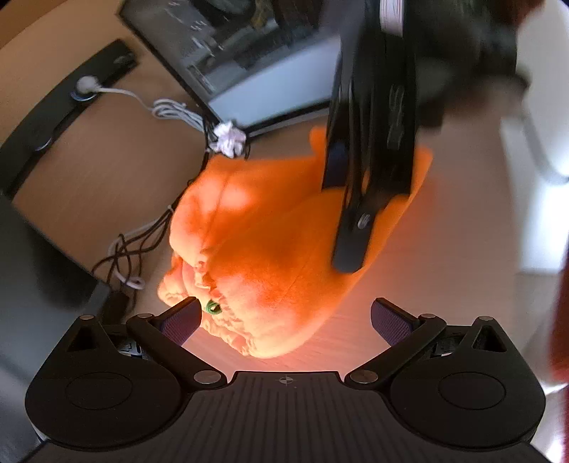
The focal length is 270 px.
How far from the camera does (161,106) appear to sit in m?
0.488

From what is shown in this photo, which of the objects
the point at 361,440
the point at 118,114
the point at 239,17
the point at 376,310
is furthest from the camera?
the point at 118,114

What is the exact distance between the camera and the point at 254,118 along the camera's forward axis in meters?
0.491

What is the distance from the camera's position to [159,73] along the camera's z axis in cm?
48.1

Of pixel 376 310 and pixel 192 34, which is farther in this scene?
pixel 192 34

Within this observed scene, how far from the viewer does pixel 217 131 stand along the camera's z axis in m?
0.504

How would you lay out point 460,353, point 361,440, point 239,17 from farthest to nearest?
point 239,17 > point 460,353 > point 361,440

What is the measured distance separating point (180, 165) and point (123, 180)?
134 millimetres

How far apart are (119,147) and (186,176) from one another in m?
0.166

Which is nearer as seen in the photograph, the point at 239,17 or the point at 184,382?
the point at 184,382

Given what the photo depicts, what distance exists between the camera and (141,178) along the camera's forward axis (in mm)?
480

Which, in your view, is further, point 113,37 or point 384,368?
point 113,37

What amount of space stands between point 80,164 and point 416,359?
563 millimetres

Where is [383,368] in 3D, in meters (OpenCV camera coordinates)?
(0.025, 0.036, 0.062)

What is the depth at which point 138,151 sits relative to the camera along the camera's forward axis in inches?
18.62

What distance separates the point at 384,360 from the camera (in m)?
0.066

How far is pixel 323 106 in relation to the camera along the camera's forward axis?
407mm

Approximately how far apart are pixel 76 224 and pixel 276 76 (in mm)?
447

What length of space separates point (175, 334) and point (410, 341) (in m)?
0.092

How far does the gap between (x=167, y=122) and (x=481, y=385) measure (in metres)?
0.634

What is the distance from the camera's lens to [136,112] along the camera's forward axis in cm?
46.0

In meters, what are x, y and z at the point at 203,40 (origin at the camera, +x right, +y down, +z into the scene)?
(-0.153, -0.345, 0.373)

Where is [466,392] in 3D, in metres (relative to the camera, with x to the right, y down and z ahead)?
(0.043, 0.039, 0.045)
